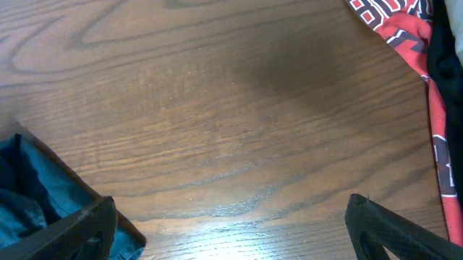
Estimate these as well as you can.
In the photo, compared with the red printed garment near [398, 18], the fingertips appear lower.
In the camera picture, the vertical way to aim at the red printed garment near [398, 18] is up.
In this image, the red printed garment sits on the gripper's right.
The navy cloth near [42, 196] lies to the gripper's left.
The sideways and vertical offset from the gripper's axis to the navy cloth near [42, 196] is 0.221 m left and 0.114 m down.
